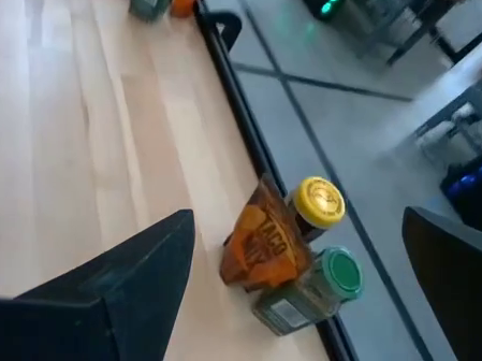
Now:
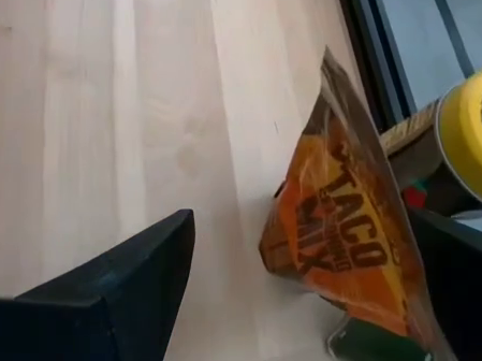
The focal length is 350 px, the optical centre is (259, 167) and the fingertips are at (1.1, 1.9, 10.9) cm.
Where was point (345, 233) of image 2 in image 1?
[269, 243]
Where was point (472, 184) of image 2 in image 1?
[309, 219]
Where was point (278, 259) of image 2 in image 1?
[233, 272]
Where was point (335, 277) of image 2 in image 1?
[266, 265]
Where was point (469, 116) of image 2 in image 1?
[303, 194]
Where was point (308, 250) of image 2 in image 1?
[252, 258]
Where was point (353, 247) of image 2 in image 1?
[273, 248]
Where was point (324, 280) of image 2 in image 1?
[261, 269]
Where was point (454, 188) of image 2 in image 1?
[303, 222]
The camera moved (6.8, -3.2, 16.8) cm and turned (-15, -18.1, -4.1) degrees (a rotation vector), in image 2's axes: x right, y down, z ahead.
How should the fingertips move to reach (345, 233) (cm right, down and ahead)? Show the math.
In image 1: (269, 243)
Lens distortion: small
Corrected for the turn = (269, 243) rotated by (15, 18.1, 4.1) degrees = (381, 156)
Disparity in y = 156 - 233 = -77 px
Pixels from centre = 156 - 167 = -11 px
Depth = (focal length * move down - pixels from centre * move ahead) / disparity = (350 * (-3.2) - (-11) * 16.8) / (-77) = (-1120 - (-184.8)) / (-77) = -935.2 / (-77) = 12.1 cm
Right of the camera = (x - centre x) * depth / focal length = (345 - 259) * 12.1 / 350 = 3.0 cm
Down from the camera = (y - centre y) * depth / focal length = (233 - 167) * 12.1 / 350 = 2.3 cm
From the fingertips = (right, down, depth) - fingertips = (3.0, 2.3, 12.1) - (1.1, 1.9, 10.9) = (1.9, 0.4, 1.2) cm
Between the fingers? maybe
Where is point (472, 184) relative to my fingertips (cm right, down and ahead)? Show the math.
In image 1: (309, 219)
Lens distortion: small
Corrected for the turn = (309, 219) rotated by (15, 18.1, 4.1) degrees = (430, 135)
Disparity in y = 135 - 184 = -49 px
Pixels from centre = 135 - 167 = -32 px
Depth = (focal length * move down - pixels from centre * move ahead) / disparity = (350 * (-3.2) - (-32) * 16.8) / (-49) = (-1120 - (-537.6)) / (-49) = -582.4 / (-49) = 11.9 cm
Right of the camera = (x - centre x) * depth / focal length = (472 - 259) * 11.9 / 350 = 7.2 cm
Down from the camera = (y - centre y) * depth / focal length = (184 - 167) * 11.9 / 350 = 0.6 cm
From the fingertips = (right, down, depth) - fingertips = (7.2, 0.6, 11.9) - (1.1, 1.9, 10.9) = (6.1, -1.3, 1.0) cm
Between the fingers? no
